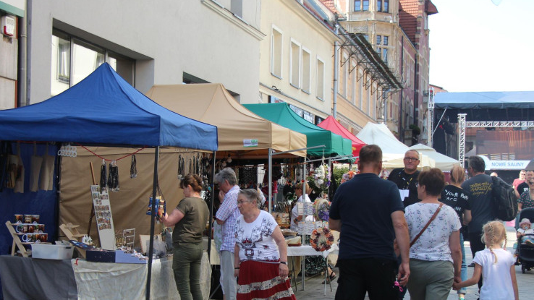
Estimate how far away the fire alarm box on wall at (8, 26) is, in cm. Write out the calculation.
Opposite edges: (9, 15), (9, 37)
Real size ~ 28.1 cm
Apparent size = 37 - 15 = 22 px
Focal length ~ 750 px
Distance = focal length * real size / apparent size = 750 * 28.1 / 22 = 958.0 cm
